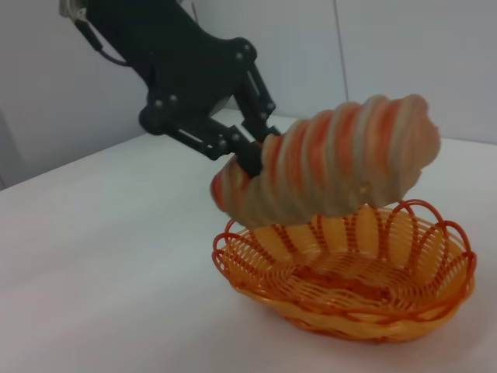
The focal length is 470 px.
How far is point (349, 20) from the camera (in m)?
0.629
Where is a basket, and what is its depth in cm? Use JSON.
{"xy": [380, 275], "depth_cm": 36.1}
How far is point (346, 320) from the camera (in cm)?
28.3
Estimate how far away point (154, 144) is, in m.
0.908
